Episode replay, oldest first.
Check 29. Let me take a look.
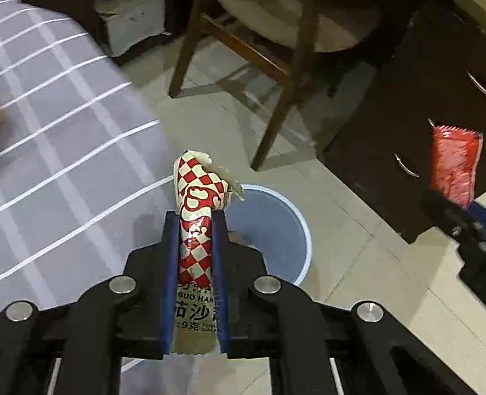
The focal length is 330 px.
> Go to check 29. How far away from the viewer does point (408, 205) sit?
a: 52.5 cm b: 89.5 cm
b
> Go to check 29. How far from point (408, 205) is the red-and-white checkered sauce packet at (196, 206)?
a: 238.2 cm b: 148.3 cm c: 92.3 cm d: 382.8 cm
c
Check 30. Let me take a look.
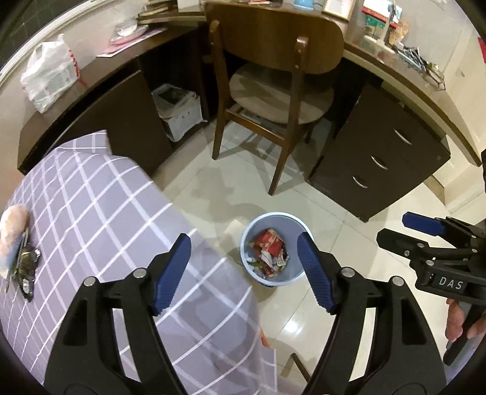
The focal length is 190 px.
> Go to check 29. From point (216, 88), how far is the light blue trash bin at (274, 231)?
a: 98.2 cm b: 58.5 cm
b
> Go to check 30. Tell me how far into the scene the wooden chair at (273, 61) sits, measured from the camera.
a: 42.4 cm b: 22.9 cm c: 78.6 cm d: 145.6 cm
a
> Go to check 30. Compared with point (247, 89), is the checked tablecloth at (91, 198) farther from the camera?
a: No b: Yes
a
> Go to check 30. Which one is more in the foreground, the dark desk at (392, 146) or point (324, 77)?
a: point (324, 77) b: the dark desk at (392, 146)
b
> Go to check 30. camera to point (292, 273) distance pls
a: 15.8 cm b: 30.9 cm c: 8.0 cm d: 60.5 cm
d
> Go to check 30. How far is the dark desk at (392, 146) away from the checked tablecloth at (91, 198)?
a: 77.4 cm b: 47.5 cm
a
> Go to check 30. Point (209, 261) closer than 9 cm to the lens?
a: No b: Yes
a
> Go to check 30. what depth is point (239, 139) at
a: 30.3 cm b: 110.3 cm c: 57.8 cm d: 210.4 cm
b
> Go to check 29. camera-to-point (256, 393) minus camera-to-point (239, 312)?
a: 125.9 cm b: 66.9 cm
b
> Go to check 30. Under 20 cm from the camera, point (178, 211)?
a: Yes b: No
a
